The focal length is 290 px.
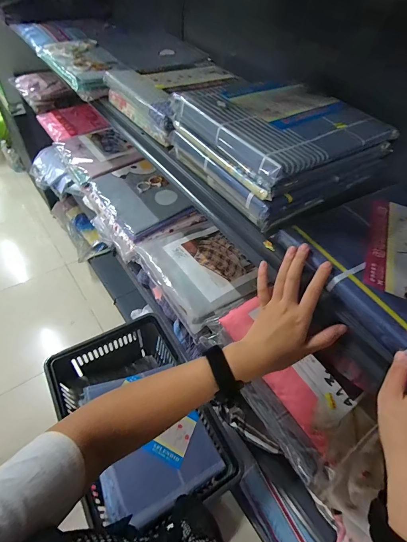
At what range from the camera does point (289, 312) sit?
36.5 cm

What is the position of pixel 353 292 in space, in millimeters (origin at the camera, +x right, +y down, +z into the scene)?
(180, 25, 350)

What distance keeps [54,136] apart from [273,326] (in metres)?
1.298

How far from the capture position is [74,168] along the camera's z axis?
1071mm

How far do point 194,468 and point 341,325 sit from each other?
1.715ft

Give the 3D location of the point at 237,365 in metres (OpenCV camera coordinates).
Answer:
(0.040, 0.111, 0.346)

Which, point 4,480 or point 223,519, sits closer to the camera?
point 4,480

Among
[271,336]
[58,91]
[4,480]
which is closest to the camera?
[4,480]

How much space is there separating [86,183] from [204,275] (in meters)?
0.602

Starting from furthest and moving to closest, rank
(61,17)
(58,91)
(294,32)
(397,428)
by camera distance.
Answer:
(58,91) → (61,17) → (294,32) → (397,428)

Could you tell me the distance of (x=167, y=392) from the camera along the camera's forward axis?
0.324 m

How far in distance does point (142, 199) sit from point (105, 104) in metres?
0.276

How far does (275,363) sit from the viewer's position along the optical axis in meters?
0.354

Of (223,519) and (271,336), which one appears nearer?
(271,336)

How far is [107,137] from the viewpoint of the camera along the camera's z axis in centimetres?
121.2

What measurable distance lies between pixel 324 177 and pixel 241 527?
1351 millimetres

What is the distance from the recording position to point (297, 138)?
0.417 meters

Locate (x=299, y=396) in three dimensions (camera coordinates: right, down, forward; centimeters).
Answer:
(14.8, 19.4, 45.3)

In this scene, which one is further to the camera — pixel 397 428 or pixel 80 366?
pixel 80 366

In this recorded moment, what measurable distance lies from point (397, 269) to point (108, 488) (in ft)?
2.124

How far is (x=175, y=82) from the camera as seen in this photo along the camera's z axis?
0.651m

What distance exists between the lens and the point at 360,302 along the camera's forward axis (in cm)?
34.6

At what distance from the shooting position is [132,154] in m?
1.117
